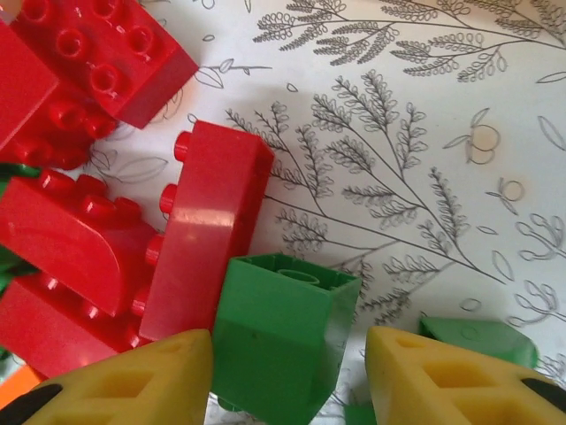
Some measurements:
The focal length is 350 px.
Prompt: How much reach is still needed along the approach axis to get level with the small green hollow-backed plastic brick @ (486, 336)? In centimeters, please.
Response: 1.1

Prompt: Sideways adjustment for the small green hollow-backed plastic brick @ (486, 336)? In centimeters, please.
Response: 6.2 to the right

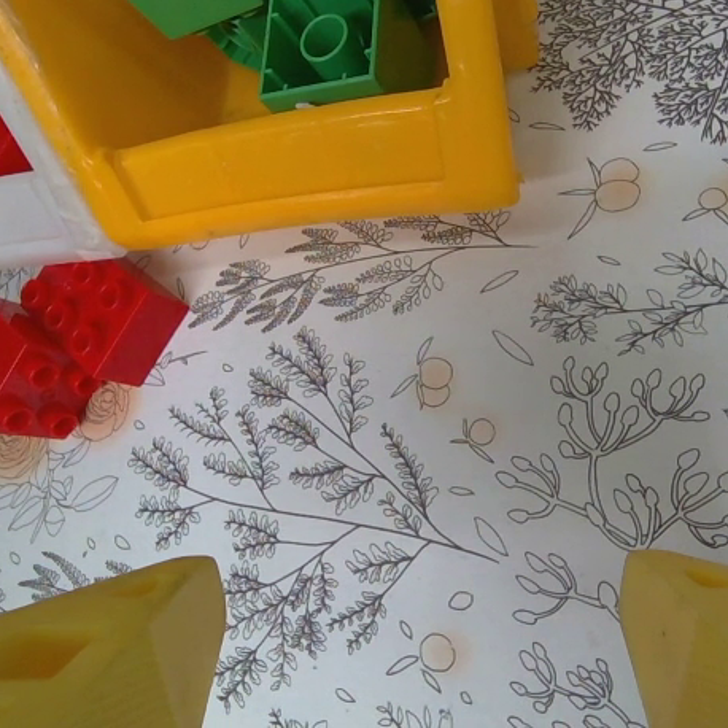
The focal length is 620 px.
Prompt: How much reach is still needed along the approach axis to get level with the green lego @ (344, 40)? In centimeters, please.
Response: 9.5

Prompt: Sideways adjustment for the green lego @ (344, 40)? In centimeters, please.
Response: 1.7 to the left

